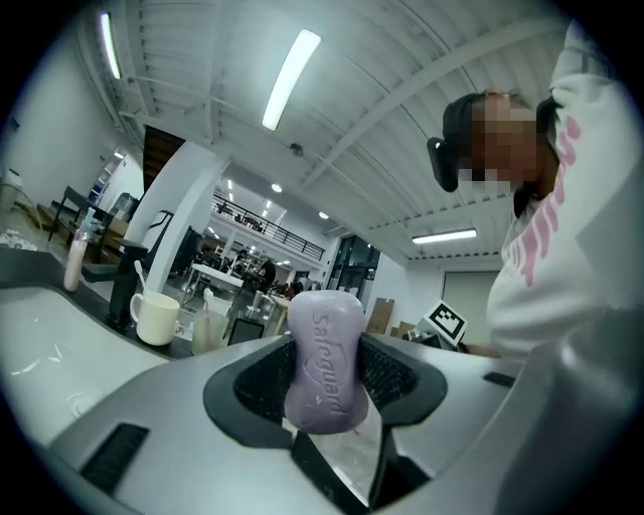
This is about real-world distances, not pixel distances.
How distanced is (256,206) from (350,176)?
186.20 inches

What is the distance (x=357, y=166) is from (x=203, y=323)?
2446 mm

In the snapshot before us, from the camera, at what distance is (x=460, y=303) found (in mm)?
2958

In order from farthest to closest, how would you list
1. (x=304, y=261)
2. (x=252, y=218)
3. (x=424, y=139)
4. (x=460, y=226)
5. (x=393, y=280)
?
(x=304, y=261), (x=252, y=218), (x=393, y=280), (x=460, y=226), (x=424, y=139)

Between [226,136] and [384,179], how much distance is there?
2770mm

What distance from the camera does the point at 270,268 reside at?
481.6cm

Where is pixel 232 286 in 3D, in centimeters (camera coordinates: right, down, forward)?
(-124.4, 35.7, 185.5)

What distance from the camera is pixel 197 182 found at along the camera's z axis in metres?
1.77

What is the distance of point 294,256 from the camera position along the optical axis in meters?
6.37

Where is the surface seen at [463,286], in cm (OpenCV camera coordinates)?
(349.1, 67.1, 305.0)

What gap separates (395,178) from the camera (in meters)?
1.97

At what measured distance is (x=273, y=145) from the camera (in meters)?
2.03

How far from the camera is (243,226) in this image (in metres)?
5.54

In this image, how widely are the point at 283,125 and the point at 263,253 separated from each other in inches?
204.63

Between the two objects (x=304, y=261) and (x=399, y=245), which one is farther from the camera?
(x=304, y=261)

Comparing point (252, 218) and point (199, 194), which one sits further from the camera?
point (252, 218)

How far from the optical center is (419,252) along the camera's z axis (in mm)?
3785

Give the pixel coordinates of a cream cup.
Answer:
(157, 318)
